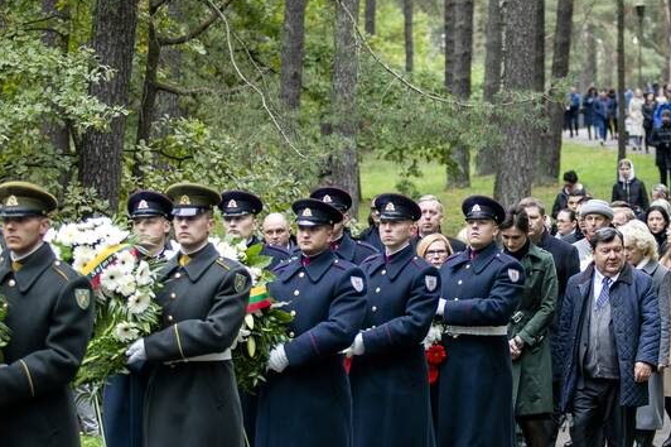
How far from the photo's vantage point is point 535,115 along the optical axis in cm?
2182

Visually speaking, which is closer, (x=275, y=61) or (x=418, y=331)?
(x=418, y=331)

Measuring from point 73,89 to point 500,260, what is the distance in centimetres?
624

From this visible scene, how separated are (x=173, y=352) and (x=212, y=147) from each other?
9.87 m

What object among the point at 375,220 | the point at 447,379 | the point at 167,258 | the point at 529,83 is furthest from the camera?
the point at 529,83

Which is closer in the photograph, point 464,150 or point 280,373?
point 280,373

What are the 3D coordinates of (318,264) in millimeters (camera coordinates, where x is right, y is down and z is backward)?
(-100, 244, -10069)

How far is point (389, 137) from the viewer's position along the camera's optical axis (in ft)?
73.2

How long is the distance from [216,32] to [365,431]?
12.2 m

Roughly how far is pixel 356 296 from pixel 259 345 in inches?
25.2

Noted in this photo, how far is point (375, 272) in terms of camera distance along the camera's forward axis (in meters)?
10.7

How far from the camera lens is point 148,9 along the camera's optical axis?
63.9ft

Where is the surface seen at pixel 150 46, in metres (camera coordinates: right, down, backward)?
(-2.15, -2.07, -19.85)

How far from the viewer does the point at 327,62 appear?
1071 inches

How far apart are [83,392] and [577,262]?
583cm

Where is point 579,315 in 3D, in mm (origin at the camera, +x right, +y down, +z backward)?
(1775, 667, -12172)

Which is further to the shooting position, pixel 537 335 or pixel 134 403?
pixel 537 335

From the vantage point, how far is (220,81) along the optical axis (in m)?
22.2

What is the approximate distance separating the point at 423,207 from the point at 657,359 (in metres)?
2.76

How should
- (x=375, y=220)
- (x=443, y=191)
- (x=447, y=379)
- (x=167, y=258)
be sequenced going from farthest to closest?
1. (x=443, y=191)
2. (x=375, y=220)
3. (x=447, y=379)
4. (x=167, y=258)

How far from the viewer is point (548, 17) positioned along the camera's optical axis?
2508 inches

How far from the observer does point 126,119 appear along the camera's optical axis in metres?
19.1

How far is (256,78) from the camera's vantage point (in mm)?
21786
